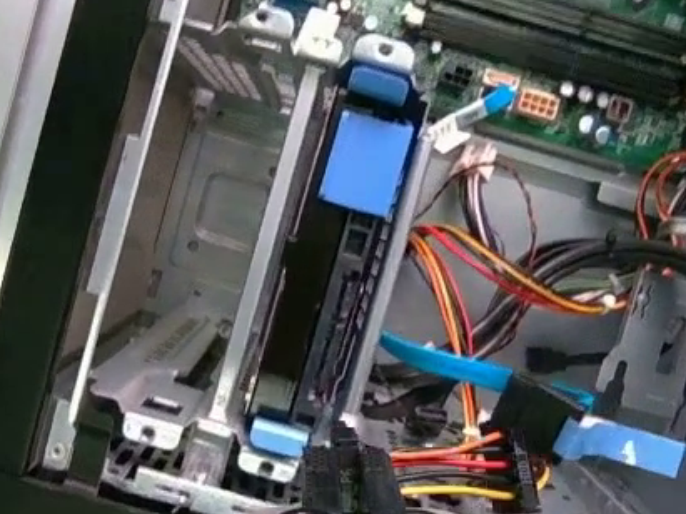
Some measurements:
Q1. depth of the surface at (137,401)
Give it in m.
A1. 0.202m

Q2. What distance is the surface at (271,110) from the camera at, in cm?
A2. 33.5cm

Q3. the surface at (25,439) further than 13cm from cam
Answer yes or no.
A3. yes

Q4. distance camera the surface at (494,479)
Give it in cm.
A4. 17.2cm

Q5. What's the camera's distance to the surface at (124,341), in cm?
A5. 30.4cm

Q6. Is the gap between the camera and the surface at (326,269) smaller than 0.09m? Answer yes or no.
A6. no

